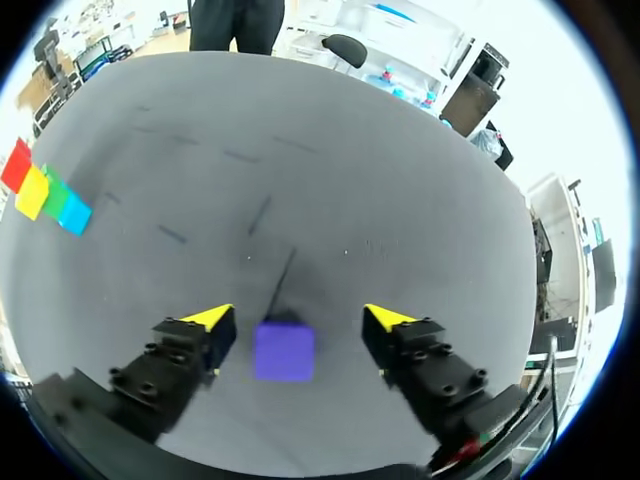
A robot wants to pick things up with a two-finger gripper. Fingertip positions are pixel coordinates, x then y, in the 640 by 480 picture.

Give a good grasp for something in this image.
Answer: [[242, 343], [324, 346]]

